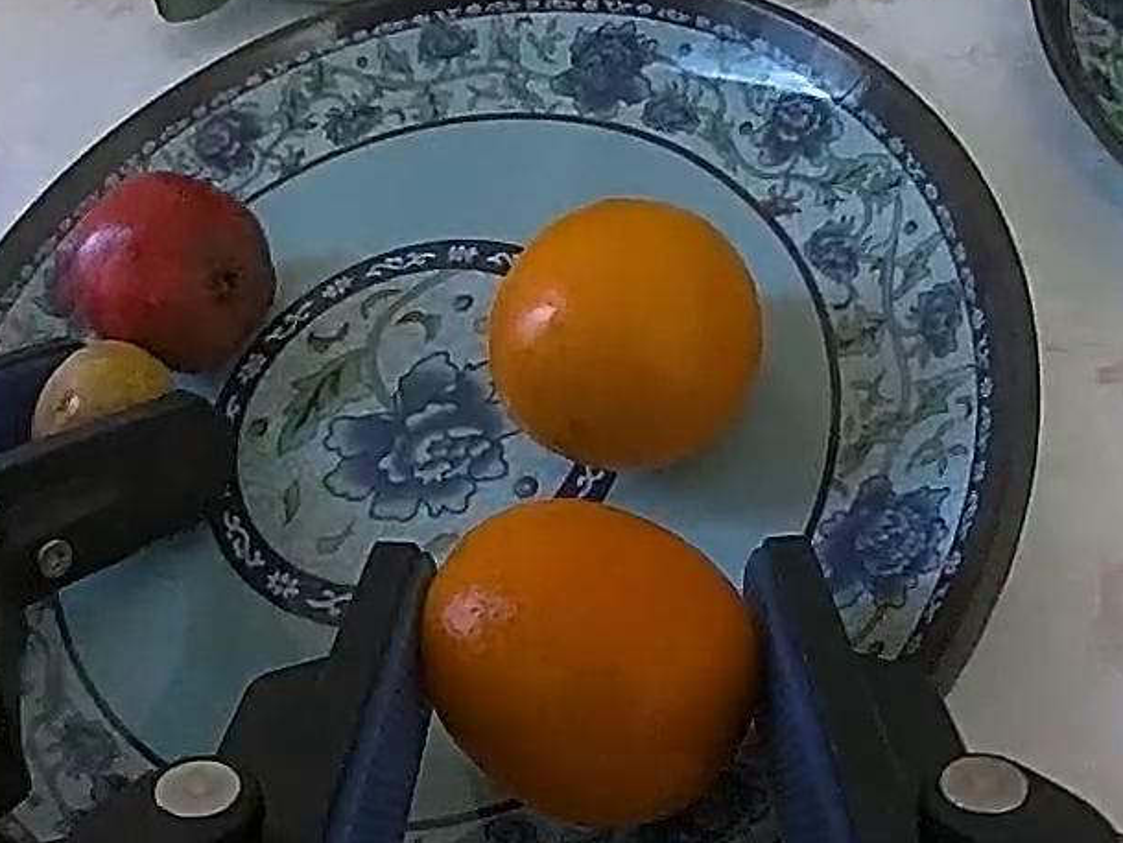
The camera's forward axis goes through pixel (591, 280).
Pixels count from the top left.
Identify the red apple and give its position relative to the camera as x, y, z in cm, using the axes x right, y down, z forward. Answer: (-6.5, -0.2, 16.2)
